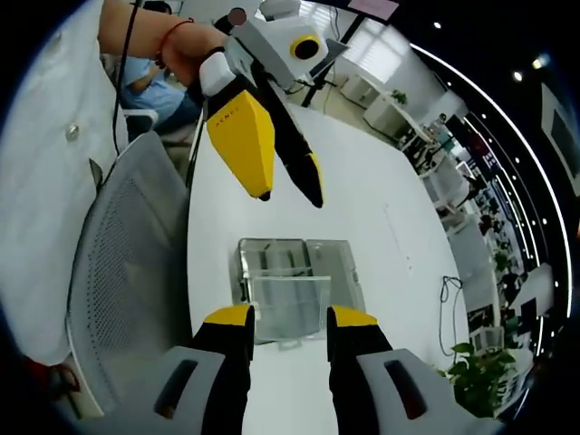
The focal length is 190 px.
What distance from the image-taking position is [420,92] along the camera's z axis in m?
3.630

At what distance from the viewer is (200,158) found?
379 millimetres

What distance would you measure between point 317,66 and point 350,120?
2831 mm

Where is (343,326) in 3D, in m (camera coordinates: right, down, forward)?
(0.025, 0.050, 0.079)

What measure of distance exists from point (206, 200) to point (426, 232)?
2.770 feet

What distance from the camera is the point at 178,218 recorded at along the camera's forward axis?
0.305 meters

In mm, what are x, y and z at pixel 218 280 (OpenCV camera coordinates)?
(-115, 95, 283)

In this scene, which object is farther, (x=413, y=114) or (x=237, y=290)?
(x=413, y=114)

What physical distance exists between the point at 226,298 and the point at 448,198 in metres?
2.095

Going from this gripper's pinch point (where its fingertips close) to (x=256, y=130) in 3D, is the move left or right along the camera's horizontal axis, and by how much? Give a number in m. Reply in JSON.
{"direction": "left", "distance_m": 0.018}

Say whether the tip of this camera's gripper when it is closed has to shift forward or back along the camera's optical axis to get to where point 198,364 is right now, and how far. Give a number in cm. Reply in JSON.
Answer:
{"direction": "back", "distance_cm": 7.8}

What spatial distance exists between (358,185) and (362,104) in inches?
187.65

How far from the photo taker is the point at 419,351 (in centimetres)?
37.5

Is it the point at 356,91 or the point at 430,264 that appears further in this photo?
the point at 356,91

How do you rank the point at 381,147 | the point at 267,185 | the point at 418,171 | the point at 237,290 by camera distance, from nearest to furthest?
the point at 267,185 < the point at 237,290 < the point at 381,147 < the point at 418,171

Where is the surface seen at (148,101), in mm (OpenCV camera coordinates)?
(-653, -553, 561)

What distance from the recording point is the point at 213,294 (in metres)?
0.267

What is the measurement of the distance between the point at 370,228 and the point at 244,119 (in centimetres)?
50.7

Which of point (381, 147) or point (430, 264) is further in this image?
point (381, 147)

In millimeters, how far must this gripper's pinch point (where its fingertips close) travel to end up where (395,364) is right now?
86

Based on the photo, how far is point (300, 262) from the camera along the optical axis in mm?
336

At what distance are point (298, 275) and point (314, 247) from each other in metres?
0.061

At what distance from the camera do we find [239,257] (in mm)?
275

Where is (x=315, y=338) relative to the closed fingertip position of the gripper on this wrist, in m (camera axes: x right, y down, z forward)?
(0.042, 0.150, 0.173)

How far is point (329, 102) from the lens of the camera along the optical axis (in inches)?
122.89

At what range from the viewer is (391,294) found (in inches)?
16.80

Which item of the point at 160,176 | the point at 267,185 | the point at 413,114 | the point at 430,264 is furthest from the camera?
the point at 413,114
